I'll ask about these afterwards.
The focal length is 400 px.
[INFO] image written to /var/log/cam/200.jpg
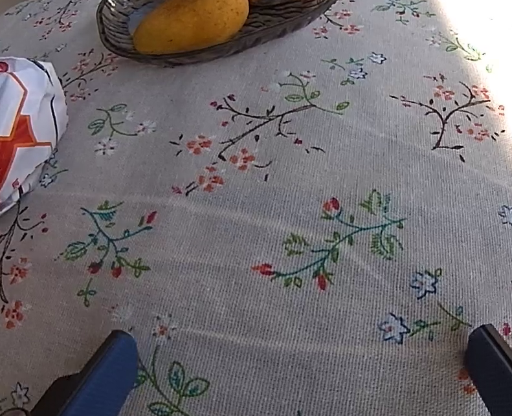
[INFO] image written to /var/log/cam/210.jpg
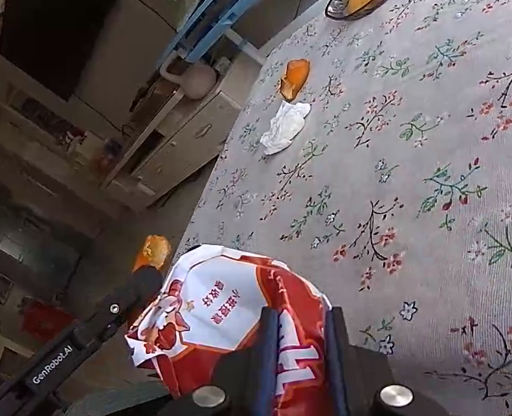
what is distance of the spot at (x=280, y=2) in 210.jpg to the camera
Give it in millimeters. 1500 mm
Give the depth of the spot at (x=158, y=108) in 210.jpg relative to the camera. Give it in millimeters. 1890 mm
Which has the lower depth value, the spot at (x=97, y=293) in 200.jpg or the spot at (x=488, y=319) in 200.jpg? the spot at (x=488, y=319) in 200.jpg
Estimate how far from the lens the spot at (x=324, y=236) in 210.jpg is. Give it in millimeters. 243 mm
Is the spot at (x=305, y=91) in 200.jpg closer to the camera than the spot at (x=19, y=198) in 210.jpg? yes
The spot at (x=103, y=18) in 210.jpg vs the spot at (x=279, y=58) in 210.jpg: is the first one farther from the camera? yes
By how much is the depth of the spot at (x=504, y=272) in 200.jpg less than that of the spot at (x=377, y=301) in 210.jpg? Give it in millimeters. 65 mm
